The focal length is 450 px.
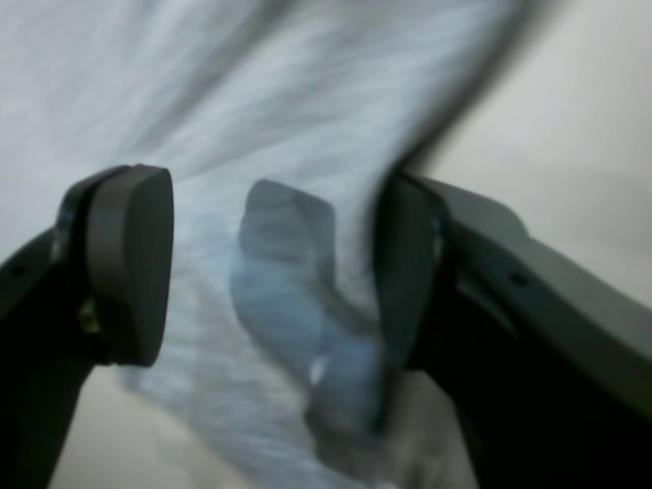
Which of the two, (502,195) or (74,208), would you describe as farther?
(502,195)

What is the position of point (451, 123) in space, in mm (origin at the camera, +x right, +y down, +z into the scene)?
(29, -29, 114)

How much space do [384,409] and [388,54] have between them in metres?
0.089

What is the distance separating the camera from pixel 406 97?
4.44 inches

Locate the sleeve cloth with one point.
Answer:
[274,109]

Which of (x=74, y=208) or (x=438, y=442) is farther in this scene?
(x=438, y=442)

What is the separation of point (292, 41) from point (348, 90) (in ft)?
0.073

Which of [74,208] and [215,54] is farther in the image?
[215,54]

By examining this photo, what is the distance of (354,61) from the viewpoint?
117mm

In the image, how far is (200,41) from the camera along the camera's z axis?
0.130m

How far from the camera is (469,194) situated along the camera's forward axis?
114 mm

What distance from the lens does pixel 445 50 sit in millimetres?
108

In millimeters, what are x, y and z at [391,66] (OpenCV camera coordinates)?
(15, -43, 113)

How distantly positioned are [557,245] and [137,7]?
0.141m

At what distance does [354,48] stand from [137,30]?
7.7 centimetres

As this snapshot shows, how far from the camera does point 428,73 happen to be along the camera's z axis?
110 mm

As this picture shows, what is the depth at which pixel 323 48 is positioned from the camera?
0.392 feet

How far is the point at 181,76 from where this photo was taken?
13.2 cm
